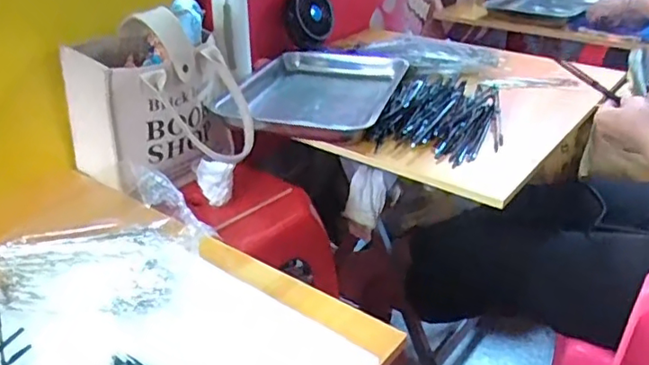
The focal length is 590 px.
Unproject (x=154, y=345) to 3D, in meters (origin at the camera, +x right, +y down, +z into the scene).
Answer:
(-0.170, 0.163, 0.592)

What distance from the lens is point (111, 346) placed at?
0.588 metres

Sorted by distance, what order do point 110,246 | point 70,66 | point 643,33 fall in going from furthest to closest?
point 643,33 → point 70,66 → point 110,246

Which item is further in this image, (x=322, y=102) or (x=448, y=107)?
(x=322, y=102)

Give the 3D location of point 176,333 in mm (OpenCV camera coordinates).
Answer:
(-153, 156, 612)

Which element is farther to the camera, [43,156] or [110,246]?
[43,156]

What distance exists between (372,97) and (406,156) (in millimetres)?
229

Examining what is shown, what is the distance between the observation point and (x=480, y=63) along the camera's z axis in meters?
1.082

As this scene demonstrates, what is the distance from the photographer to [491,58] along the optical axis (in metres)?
1.102

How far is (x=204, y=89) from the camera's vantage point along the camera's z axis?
89.3 centimetres

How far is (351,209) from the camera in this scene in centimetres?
106.9

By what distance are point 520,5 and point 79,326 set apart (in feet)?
3.942

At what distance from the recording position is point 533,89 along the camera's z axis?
1038 millimetres

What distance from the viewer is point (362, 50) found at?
1.140m

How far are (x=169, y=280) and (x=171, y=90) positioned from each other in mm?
300

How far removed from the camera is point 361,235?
1078mm

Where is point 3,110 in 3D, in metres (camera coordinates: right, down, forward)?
(-0.465, -0.105, 0.857)

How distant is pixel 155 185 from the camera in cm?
75.5

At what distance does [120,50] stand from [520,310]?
0.755 meters

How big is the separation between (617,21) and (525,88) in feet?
1.451

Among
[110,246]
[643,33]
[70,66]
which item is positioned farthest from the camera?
[643,33]

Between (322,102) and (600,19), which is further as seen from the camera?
(600,19)
